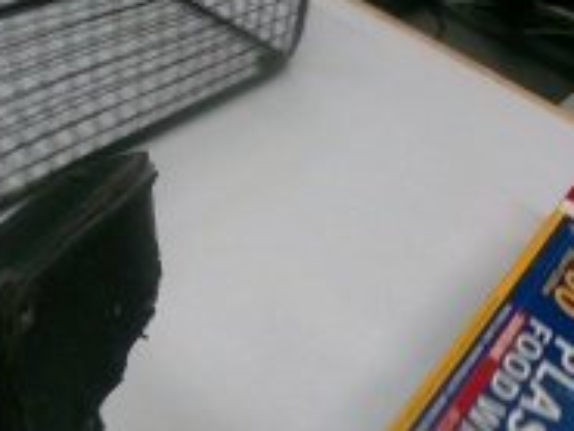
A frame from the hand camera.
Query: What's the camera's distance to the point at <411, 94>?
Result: 457 mm
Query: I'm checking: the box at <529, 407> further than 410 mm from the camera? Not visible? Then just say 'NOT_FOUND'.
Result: no
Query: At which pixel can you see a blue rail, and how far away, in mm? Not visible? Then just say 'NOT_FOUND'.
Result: NOT_FOUND
